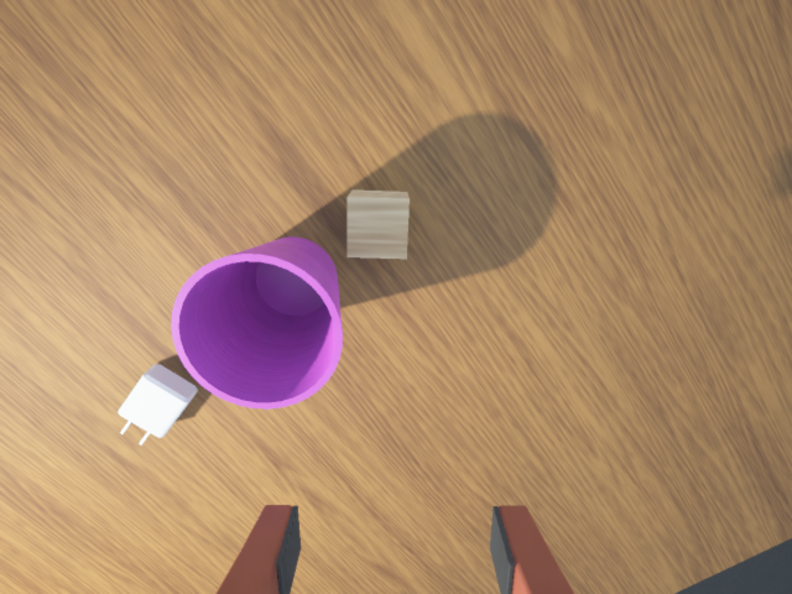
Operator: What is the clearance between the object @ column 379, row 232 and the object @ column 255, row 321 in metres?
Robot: 0.011 metres.
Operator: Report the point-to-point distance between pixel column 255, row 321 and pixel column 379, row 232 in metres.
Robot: 0.083 metres.
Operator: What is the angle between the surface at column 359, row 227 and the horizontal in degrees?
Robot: 0°.
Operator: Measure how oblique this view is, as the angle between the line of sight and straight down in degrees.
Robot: 20°.
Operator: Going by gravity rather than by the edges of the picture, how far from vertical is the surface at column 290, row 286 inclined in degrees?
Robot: 90°.
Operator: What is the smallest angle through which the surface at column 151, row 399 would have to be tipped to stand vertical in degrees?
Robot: 90°.
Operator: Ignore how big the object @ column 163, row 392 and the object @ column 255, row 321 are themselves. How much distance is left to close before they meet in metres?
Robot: 0.068 metres.
